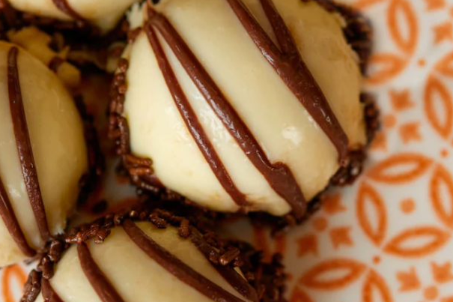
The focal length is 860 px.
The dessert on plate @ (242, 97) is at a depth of 11.7 cm.
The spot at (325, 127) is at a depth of 12.1 cm.
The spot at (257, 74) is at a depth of 11.7 cm.
